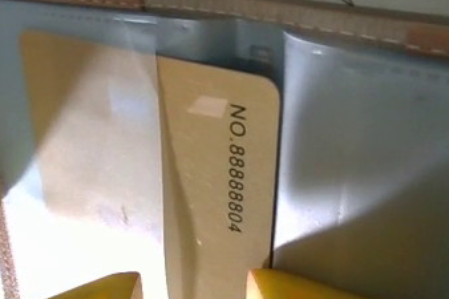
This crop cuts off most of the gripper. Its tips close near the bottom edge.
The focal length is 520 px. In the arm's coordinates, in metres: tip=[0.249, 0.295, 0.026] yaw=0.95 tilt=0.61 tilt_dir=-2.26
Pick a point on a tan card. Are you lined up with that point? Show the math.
Tan card: at (219, 166)
Spot straight below the gripper: (214, 276)
Gap right in the picture ~ 0.002 m
Gap up in the picture ~ 0.025 m
Picture right, in the arm's axes = (cos(yaw), sin(yaw)) = (cos(0.95), sin(0.95)) = (0.582, 0.813)
Picture up, in the arm's axes = (-sin(yaw), cos(yaw)) = (-0.813, 0.582)
Move = gap right * picture right + gap up * picture up = 0.002 * (0.582, 0.813) + 0.025 * (-0.813, 0.582) = (-0.019, 0.016) m
Goal = tip + move = (0.249, 0.295) + (-0.019, 0.016) = (0.230, 0.311) m
Distance to move = sqrt((-0.019)**2 + 0.016**2) = 0.025 m
Lined up (within 0.02 m)? 0.025 >= 0.02, so no
